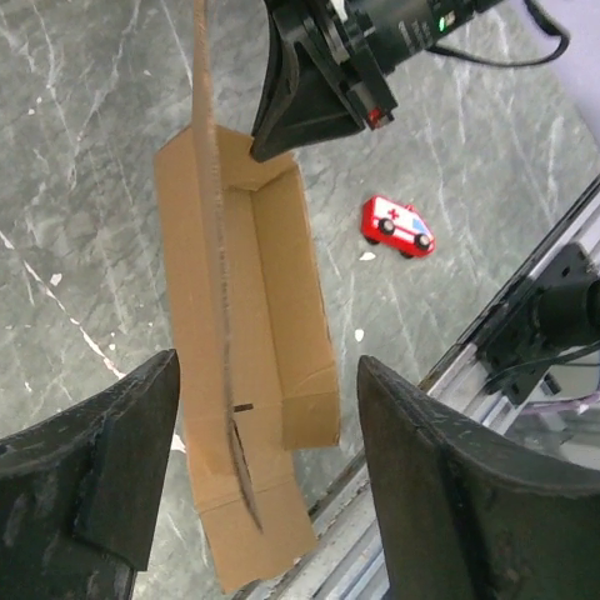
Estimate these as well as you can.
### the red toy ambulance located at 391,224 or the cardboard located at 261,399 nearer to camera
The cardboard is the nearer one.

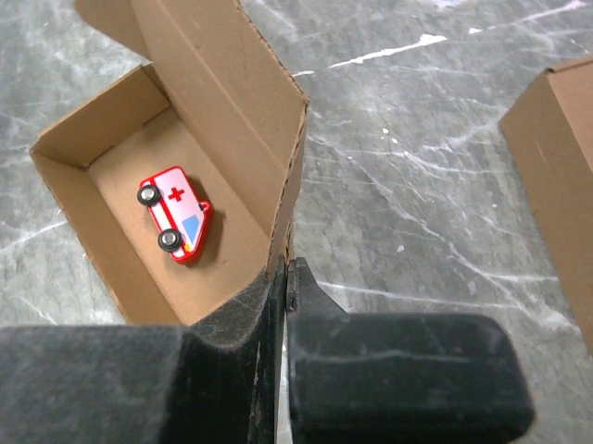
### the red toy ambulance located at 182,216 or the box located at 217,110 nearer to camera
The box is the nearer one.

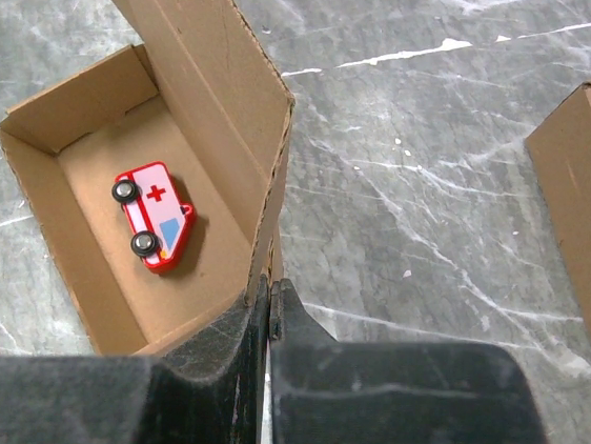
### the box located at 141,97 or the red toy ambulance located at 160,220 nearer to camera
The red toy ambulance is the nearer one.

